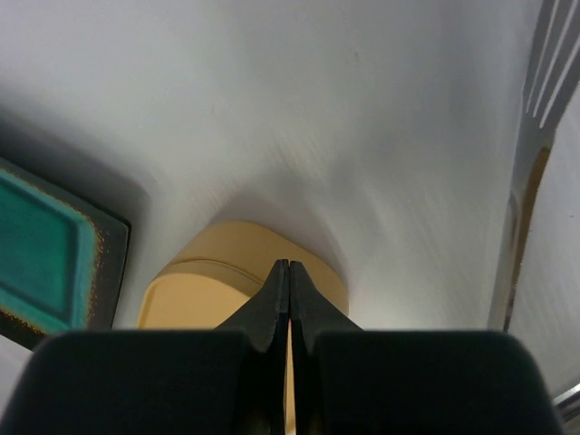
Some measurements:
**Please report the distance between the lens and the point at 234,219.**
8 inches

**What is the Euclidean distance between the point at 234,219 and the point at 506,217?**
5 inches

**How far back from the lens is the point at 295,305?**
4 inches

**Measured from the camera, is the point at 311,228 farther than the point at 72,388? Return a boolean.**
true

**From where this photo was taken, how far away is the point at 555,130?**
5 inches

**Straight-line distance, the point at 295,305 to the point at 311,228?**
4 inches

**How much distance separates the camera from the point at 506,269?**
7 inches

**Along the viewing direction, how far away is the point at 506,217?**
6 inches

